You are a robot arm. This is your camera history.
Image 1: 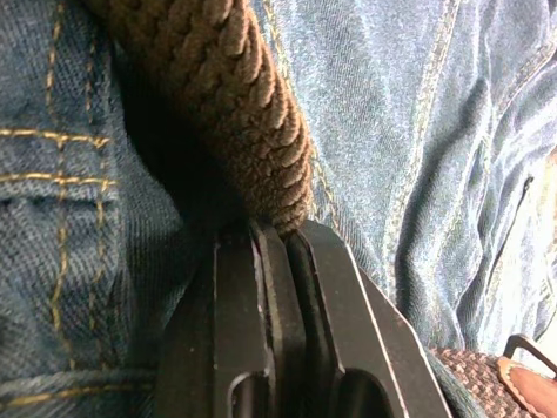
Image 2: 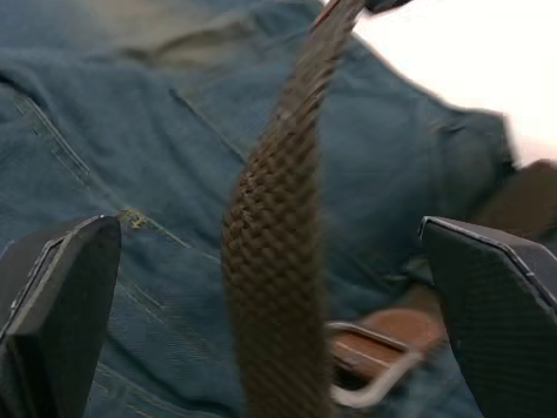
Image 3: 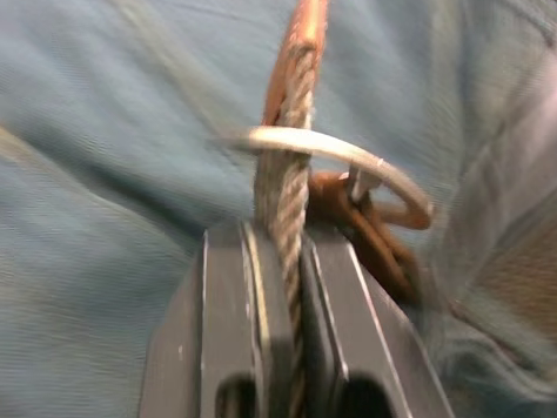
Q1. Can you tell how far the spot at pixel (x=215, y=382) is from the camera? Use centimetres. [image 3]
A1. 5.4

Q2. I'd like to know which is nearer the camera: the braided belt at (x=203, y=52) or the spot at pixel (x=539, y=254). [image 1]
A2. braided belt at (x=203, y=52)

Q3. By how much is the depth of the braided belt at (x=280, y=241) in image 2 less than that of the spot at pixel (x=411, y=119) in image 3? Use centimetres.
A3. 11.0

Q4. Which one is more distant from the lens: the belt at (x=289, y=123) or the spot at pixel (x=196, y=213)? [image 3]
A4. spot at pixel (x=196, y=213)

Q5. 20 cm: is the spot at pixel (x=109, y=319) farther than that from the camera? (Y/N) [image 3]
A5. N

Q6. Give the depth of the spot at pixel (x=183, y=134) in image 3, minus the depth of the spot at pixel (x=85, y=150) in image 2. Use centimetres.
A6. -10.8

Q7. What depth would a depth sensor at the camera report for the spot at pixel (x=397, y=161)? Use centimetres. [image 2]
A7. 30.2

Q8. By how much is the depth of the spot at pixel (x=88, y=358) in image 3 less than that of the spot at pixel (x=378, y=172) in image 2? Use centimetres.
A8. 18.3

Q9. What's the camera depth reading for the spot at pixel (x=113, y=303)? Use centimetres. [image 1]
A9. 6.8

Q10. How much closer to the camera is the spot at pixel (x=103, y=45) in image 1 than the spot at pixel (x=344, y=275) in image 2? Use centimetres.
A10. 17.2

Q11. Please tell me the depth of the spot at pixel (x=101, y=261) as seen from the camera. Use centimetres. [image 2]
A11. 8.5

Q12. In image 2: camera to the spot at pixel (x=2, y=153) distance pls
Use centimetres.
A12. 25.4

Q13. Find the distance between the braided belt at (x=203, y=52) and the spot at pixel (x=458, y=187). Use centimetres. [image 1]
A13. 17.7

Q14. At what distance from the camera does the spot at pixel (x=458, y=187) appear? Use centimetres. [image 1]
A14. 21.5

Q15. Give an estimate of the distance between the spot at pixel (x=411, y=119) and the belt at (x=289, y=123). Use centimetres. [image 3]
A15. 14.1

